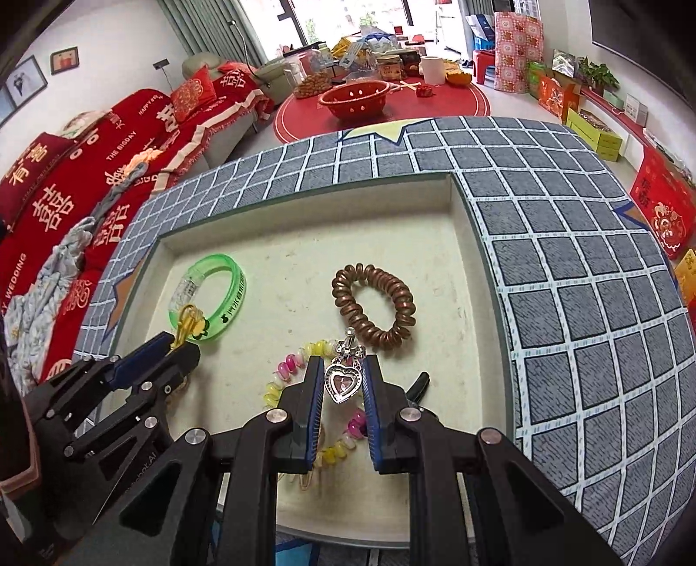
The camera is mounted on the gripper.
nearer to lens (pixel (439, 254) / pixel (221, 189)): Pixel (439, 254)
distance from camera to pixel (247, 249): 22.0 centimetres
sensor-to-pixel (482, 331) distance: 12.9 centimetres
measured depth of pixel (464, 426): 11.4 centimetres
